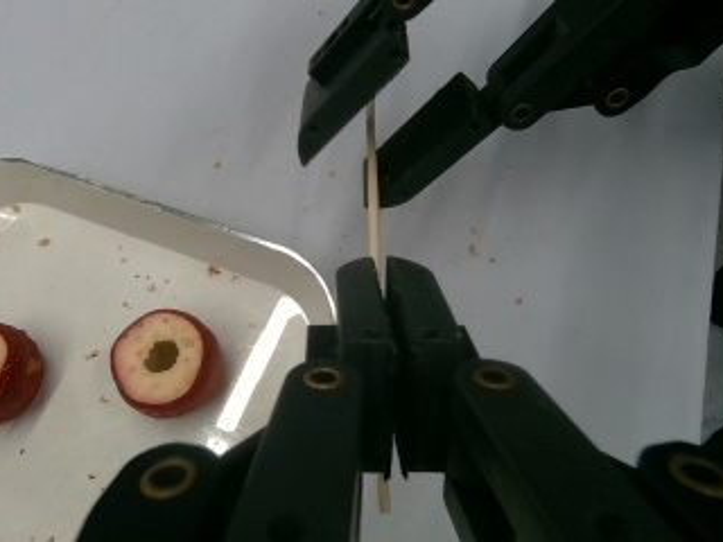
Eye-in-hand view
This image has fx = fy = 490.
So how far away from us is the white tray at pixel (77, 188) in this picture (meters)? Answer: Roughly 0.161 m.
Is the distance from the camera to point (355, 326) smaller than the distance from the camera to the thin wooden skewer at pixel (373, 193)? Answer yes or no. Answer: yes
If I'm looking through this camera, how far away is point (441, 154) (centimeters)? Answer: Roughly 13.2 cm from the viewpoint.
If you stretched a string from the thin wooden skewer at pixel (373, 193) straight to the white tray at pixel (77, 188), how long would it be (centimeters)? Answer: It comes to 10.2 cm.
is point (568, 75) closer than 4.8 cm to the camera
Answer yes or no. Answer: no
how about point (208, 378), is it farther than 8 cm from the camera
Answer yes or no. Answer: yes
